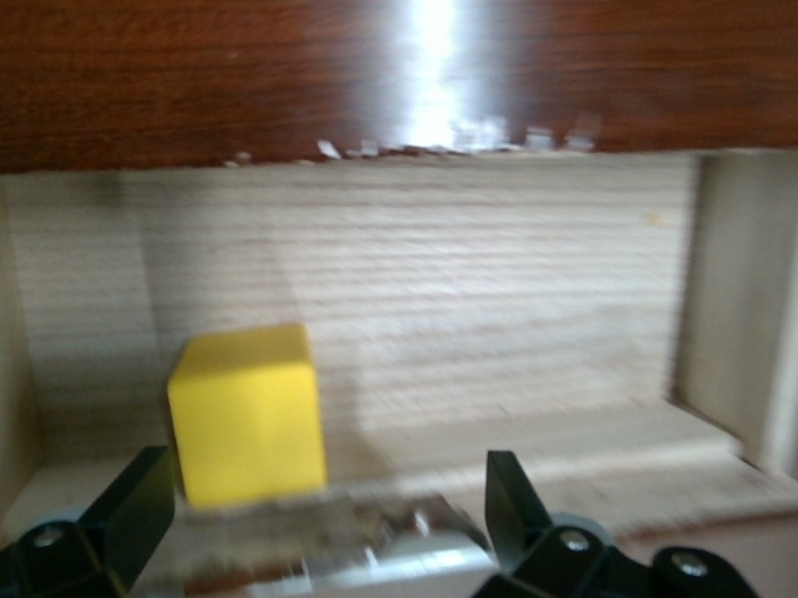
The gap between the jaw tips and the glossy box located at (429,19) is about 12.9 centimetres.
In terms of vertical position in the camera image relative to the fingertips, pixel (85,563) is further down.
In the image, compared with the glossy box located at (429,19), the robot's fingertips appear lower.
